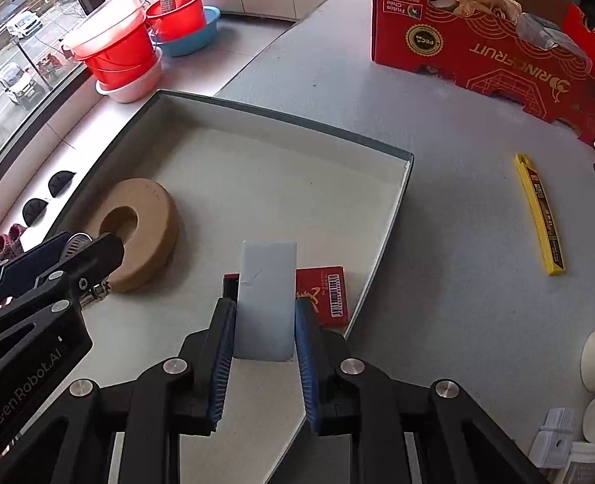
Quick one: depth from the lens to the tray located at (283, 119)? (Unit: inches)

7.8 inches.

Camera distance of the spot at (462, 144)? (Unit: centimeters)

22.0 centimeters.

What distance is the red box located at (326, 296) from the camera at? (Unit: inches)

6.6 inches.

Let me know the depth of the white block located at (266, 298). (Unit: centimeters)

12.1 centimeters.

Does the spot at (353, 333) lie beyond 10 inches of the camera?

No.

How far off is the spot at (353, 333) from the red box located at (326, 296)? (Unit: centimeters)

2.9 centimeters.

